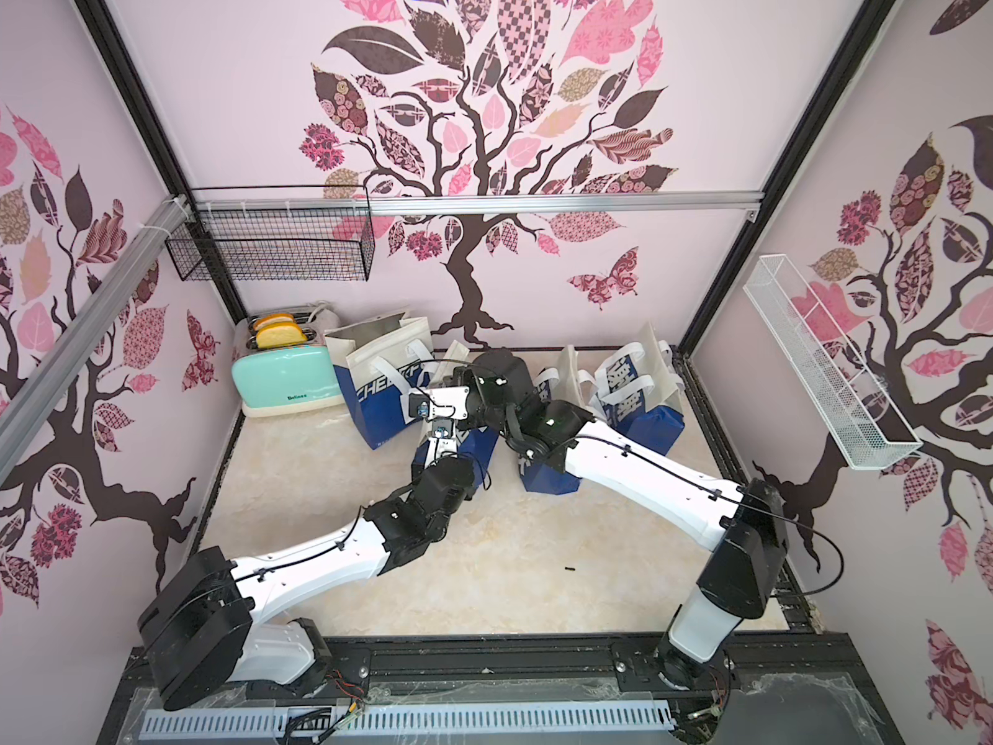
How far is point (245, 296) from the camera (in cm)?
117.0
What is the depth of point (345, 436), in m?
1.06
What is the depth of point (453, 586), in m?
0.85
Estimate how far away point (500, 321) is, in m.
1.23
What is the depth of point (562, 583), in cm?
84.6
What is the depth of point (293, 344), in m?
1.00
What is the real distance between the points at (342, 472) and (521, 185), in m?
0.72
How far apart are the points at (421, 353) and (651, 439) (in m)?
0.51
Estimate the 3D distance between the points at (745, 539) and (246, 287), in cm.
112.5
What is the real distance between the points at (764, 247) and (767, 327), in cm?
21.6
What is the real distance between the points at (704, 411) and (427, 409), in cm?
83.8
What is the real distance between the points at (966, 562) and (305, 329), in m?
1.17
